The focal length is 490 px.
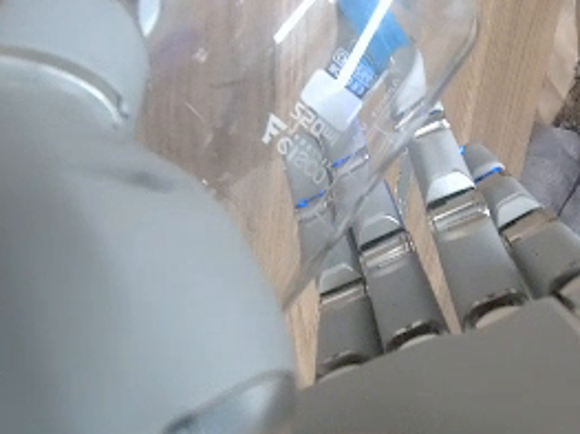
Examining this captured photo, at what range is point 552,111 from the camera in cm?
51.2

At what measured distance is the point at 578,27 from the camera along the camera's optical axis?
1.526 ft

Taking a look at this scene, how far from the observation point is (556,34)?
488 mm

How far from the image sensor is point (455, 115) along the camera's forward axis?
399 millimetres

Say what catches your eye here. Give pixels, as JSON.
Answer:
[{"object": "beaker", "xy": [318, 84]}]

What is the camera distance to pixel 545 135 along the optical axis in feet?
1.727

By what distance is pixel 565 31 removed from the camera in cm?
47.8

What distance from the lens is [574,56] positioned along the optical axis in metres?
0.475

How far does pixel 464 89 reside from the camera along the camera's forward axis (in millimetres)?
393

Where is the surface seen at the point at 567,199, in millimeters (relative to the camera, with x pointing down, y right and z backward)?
(-19, 333, -535)
